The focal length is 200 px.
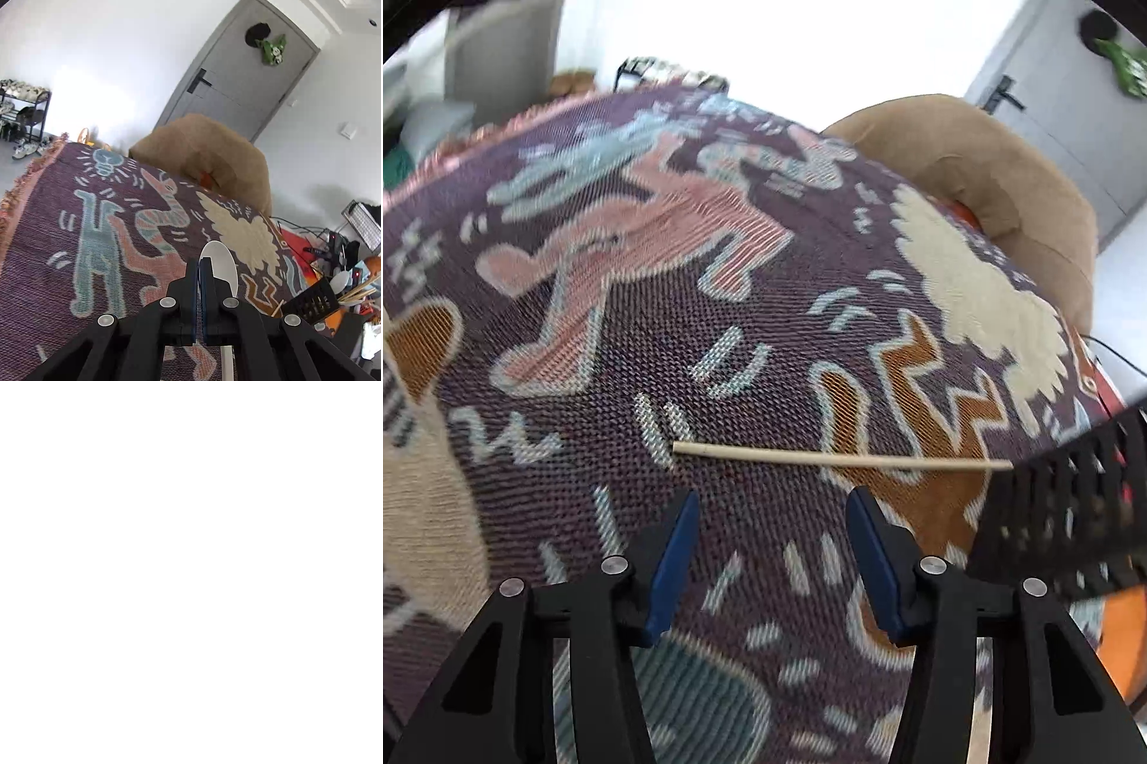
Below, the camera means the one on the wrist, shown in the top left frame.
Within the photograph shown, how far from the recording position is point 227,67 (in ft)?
4.577

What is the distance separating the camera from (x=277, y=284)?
0.395 meters

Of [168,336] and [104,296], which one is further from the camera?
[104,296]

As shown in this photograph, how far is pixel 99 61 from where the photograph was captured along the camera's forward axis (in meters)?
1.211

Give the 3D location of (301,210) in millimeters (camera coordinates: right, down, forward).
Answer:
(693, 113, 1098)

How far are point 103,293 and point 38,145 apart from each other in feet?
5.486

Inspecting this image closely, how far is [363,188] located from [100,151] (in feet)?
3.829

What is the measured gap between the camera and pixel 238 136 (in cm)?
77.5

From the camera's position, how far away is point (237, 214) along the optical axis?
0.560 metres

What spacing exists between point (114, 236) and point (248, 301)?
0.858ft

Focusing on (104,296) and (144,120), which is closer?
(104,296)

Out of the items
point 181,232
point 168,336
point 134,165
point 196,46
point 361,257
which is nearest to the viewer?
point 168,336

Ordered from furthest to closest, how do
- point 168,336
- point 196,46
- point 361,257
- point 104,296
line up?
point 196,46 → point 361,257 → point 104,296 → point 168,336

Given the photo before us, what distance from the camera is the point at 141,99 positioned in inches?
58.31

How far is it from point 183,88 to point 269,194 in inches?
46.17

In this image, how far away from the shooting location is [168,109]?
1566 mm

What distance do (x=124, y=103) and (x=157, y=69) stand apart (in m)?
0.384

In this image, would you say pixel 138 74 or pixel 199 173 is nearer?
pixel 199 173

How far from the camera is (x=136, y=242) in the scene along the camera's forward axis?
0.995ft

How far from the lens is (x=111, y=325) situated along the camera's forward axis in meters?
0.058

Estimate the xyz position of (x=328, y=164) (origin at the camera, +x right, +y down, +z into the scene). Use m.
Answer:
(0.849, -0.188, 1.013)

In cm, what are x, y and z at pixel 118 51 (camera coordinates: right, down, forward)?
(-56.1, -110.3, 119.7)

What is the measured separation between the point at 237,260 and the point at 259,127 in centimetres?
165.6
